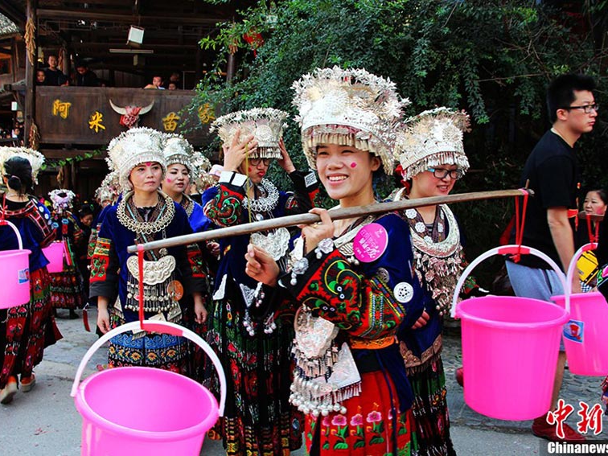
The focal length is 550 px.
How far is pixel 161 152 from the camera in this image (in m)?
3.63

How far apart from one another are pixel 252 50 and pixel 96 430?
631cm

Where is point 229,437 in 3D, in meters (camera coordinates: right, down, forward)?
(-0.44, 1.24, 3.28)

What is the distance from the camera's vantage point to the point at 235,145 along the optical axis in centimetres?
310

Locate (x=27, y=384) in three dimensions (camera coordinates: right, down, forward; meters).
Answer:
(-2.37, 1.35, 4.76)

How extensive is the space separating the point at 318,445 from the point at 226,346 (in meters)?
1.36

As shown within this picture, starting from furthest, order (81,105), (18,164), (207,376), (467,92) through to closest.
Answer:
1. (81,105)
2. (467,92)
3. (18,164)
4. (207,376)

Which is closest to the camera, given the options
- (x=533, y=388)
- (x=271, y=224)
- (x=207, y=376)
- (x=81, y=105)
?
(x=271, y=224)

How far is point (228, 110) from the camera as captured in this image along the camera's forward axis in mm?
6926

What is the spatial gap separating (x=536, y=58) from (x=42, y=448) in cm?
535

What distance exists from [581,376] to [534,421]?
1446 mm

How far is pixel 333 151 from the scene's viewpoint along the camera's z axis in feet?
6.91

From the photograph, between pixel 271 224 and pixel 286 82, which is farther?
pixel 286 82

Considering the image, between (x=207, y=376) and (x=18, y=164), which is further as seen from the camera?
(x=18, y=164)

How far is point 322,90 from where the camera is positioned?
85.0 inches

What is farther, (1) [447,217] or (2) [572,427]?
(2) [572,427]

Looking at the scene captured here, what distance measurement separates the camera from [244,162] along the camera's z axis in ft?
11.0

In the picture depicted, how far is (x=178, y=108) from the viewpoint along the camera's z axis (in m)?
9.70

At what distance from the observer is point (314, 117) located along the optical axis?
2.09 meters

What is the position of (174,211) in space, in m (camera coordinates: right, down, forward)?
(-0.85, -0.11, 3.63)

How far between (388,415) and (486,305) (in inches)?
37.7

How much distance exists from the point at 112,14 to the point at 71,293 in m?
5.38

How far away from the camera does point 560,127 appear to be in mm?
3444
